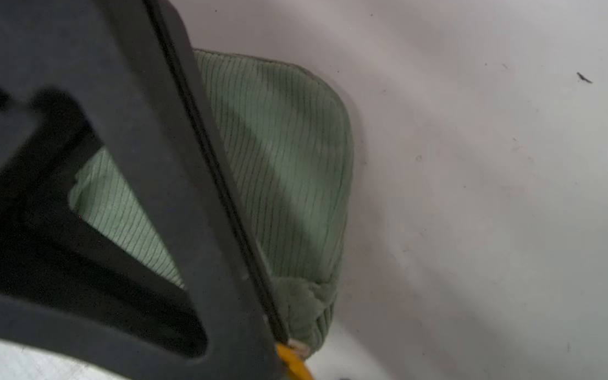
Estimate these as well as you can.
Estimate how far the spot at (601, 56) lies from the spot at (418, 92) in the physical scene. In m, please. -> 0.131m
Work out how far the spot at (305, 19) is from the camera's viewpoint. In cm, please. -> 24.8cm
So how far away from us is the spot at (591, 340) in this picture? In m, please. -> 0.205m
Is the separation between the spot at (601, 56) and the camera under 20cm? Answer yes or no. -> no
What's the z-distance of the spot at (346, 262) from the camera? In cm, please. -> 20.4cm
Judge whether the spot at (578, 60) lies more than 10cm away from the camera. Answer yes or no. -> yes
